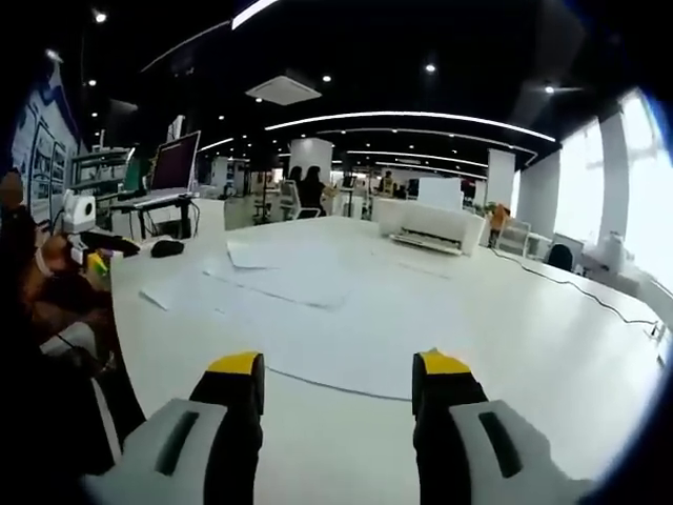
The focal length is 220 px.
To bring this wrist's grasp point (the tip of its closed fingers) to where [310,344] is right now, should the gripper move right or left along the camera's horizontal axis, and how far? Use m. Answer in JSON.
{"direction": "left", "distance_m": 0.042}

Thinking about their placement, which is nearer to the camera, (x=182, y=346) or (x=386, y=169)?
(x=182, y=346)

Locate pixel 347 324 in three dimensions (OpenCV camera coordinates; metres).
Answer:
(0.014, 0.093, 0.288)

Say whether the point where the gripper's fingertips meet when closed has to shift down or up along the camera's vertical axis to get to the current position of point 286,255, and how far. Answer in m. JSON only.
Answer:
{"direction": "up", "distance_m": 0.056}

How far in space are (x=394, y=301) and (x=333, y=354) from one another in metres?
0.170

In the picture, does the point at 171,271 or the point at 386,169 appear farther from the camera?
the point at 386,169

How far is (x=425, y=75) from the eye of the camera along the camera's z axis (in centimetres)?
224.2

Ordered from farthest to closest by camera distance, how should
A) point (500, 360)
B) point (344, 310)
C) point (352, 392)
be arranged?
1. point (344, 310)
2. point (500, 360)
3. point (352, 392)

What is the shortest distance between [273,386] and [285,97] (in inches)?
156.46

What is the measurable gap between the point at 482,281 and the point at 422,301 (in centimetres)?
24.9

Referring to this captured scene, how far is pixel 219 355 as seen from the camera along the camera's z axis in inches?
7.85

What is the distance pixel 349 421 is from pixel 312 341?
0.116 meters

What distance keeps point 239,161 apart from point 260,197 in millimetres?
1240

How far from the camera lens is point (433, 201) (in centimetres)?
97.2

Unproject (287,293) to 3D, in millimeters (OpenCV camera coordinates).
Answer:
(-82, 62, 357)

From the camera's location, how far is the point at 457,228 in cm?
72.0

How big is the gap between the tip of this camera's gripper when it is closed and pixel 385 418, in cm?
9.2

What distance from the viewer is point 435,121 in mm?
3933

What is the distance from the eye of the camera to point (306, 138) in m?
5.207

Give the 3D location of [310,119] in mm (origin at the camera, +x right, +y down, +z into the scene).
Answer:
(-607, -3114, 4355)

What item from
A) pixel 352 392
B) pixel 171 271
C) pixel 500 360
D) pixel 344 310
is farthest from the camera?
pixel 171 271

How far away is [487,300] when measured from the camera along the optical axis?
1.227 ft

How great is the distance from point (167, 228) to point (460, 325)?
6.755ft

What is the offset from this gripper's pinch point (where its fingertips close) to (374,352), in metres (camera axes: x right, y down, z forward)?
(0.032, 0.057, 0.108)

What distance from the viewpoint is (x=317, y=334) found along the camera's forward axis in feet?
0.863

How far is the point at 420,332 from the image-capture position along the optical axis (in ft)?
0.906

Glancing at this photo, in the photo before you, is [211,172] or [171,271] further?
[211,172]
